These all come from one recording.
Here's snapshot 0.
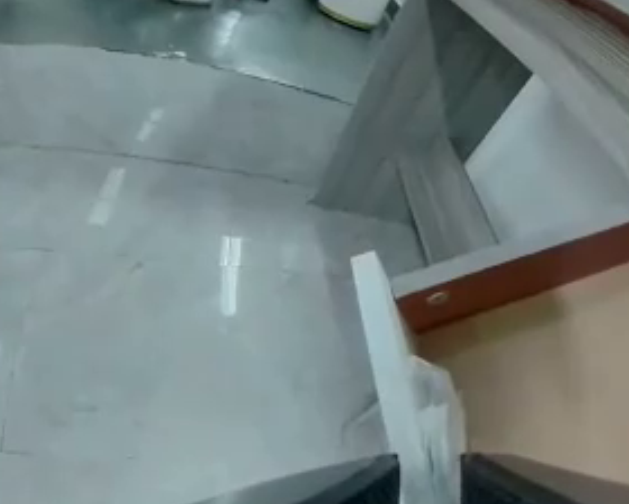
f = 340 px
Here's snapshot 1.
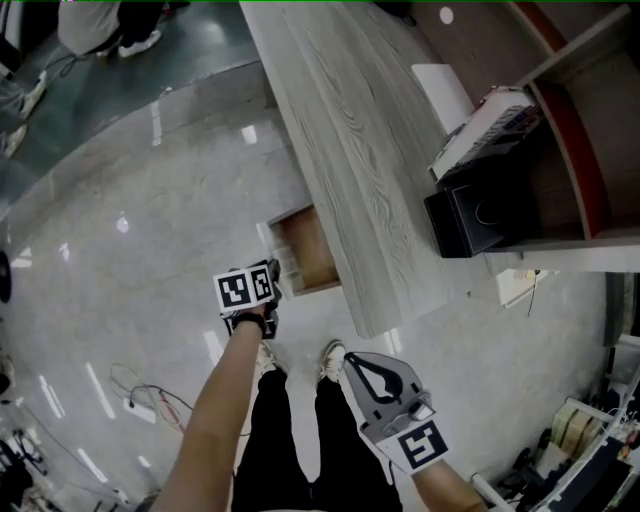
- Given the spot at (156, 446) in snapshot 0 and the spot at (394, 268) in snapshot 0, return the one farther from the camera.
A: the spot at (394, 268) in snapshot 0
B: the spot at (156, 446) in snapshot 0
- A
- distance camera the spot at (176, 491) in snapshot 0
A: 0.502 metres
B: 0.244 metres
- A
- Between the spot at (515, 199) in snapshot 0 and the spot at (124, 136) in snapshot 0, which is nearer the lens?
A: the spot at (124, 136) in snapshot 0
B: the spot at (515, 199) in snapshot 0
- B
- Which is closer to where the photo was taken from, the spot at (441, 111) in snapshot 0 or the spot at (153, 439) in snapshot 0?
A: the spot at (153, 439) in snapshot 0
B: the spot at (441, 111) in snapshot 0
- A
